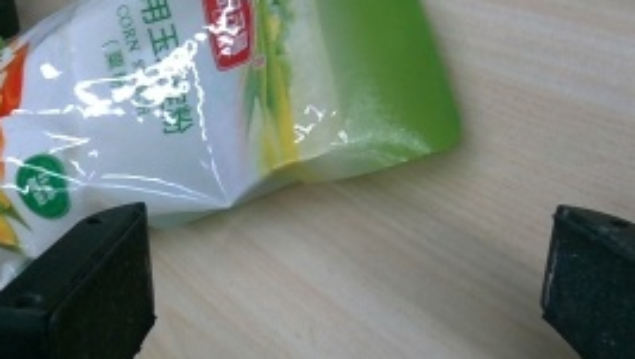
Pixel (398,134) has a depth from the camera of 14 cm.
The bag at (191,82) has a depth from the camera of 18 cm.
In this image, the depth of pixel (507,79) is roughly 15 cm.
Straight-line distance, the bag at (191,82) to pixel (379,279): 9 cm.
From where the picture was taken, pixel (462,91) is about 16 cm away.
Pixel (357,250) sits 16 cm from the camera.
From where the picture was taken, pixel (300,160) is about 15 cm away.
